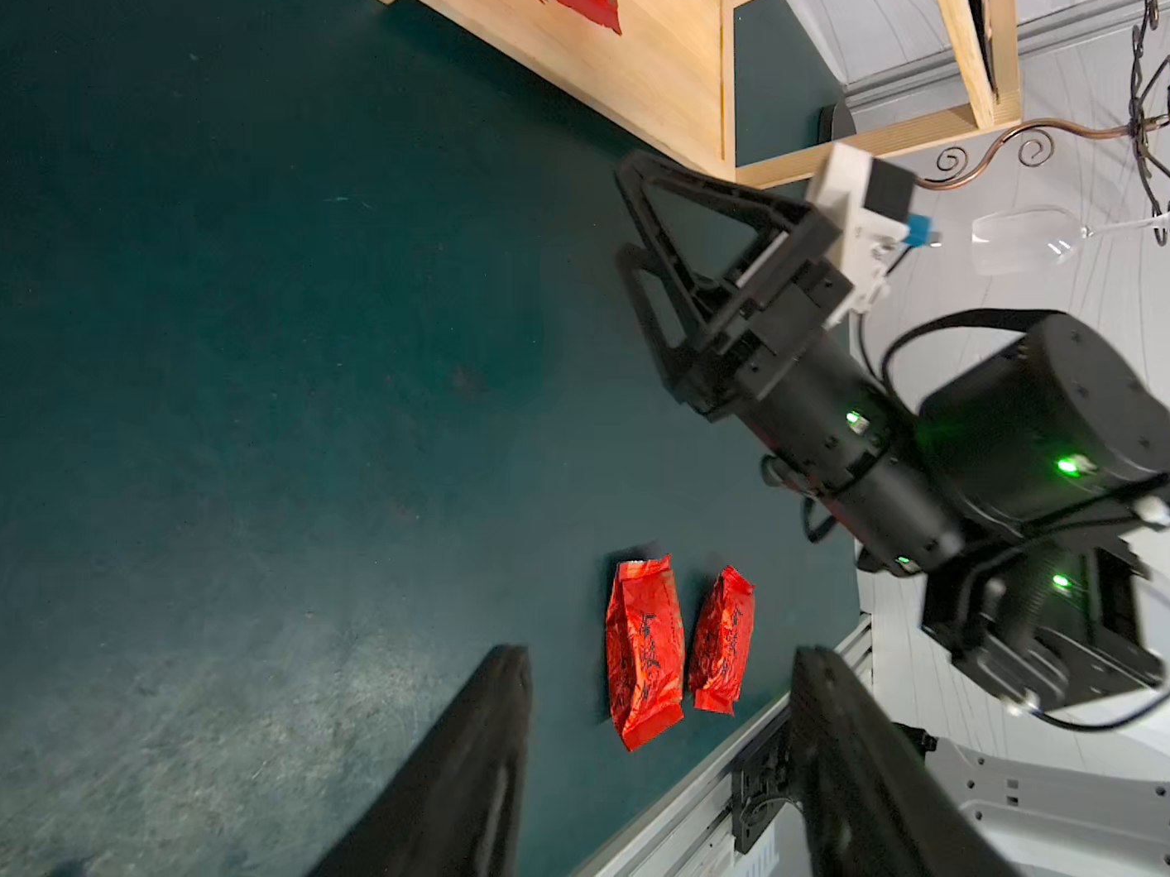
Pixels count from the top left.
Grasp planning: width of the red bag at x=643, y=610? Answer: My estimate is 5.1 cm.
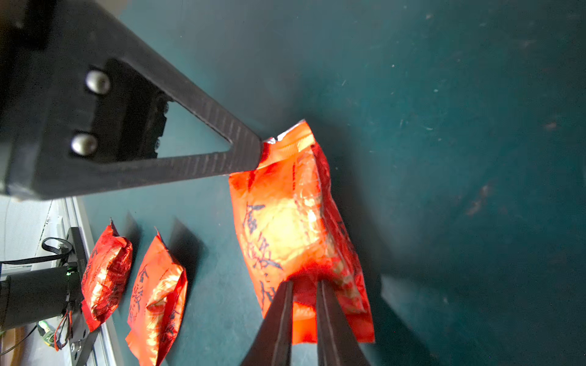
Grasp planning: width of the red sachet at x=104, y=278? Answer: My estimate is 4.6 cm.
